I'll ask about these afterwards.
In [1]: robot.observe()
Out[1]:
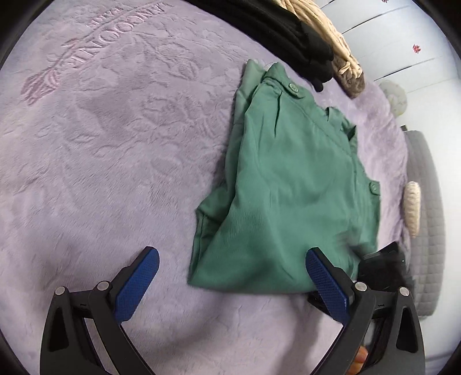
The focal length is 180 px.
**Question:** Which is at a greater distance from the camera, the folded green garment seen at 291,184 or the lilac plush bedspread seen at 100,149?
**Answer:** folded green garment

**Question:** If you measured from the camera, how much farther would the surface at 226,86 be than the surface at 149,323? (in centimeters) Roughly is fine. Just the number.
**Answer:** 7

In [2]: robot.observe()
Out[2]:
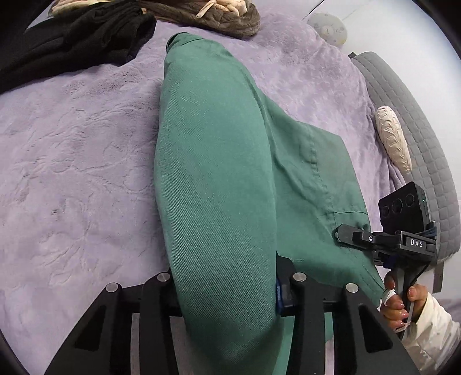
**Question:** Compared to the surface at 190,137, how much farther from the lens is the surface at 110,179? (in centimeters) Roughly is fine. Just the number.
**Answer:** 4

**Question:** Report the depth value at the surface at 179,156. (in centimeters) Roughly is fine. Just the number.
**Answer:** 10

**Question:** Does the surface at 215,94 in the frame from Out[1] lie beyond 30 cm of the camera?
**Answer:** No

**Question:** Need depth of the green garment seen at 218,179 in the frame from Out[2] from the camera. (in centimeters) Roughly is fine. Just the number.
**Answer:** 10

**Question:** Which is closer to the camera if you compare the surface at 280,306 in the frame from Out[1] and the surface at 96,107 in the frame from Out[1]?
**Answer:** surface at 96,107 in the frame from Out[1]

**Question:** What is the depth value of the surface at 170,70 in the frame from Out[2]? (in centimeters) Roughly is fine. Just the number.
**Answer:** 13

